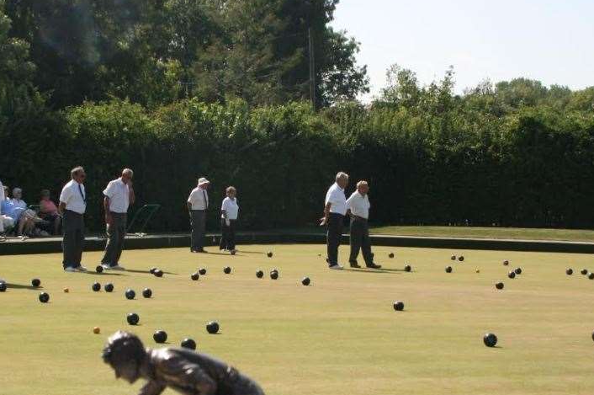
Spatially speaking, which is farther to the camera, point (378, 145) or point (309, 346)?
point (378, 145)

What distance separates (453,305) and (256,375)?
7.27 m

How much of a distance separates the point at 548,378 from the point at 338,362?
1.65 meters

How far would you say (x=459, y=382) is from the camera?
10.3 meters

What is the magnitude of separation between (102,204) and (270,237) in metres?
4.39

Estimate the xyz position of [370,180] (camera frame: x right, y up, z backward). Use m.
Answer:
(2.18, 0.49, -43.21)

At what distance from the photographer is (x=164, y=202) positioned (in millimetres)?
37889

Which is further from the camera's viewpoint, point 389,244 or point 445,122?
point 445,122

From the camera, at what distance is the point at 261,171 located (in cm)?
4032

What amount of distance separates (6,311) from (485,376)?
6712mm

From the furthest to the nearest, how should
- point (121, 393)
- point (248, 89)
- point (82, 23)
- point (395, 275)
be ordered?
1. point (248, 89)
2. point (82, 23)
3. point (395, 275)
4. point (121, 393)

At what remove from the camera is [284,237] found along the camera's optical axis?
1475 inches

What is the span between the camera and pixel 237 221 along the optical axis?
40164 millimetres

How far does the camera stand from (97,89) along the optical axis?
190 feet

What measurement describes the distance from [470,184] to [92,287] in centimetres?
2456

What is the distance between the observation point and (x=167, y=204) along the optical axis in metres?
38.0

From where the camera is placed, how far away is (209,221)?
39588mm

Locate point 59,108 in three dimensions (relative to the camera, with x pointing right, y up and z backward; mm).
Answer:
(-9280, 3491, -56405)

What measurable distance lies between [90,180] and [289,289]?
1677cm

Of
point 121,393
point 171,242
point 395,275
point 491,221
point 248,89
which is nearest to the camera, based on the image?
point 121,393

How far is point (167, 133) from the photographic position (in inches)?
1500

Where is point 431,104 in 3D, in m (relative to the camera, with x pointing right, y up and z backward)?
(6.28, 4.37, -68.68)

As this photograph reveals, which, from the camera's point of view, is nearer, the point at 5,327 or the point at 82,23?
the point at 5,327
